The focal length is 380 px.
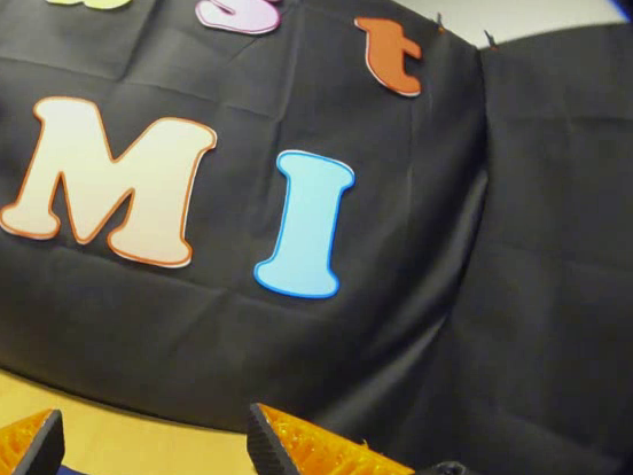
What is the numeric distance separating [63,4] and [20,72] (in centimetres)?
24.5

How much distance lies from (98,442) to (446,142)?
1110 mm

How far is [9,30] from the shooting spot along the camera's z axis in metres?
0.486

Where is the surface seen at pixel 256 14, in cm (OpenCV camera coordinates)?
(-8.3, -63.3, 77.4)

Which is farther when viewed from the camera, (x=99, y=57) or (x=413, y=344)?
(x=413, y=344)

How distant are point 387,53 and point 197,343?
0.969 meters

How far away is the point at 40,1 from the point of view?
51.8 cm

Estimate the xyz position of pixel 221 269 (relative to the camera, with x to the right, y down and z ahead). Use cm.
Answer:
(-17.3, 6.6, 65.9)

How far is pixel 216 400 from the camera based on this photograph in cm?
66.2

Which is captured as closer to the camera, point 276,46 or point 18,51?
point 18,51

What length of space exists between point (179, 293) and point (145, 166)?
27.5cm

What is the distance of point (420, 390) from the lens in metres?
0.917

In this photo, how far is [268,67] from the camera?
75.6cm

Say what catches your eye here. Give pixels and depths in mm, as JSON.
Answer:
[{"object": "black booth wall", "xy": [137, 332], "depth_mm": 587}]

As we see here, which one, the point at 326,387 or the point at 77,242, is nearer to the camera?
the point at 77,242

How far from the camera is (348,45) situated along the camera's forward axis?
87.1 cm

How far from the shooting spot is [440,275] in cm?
92.4

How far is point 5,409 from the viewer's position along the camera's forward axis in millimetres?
388
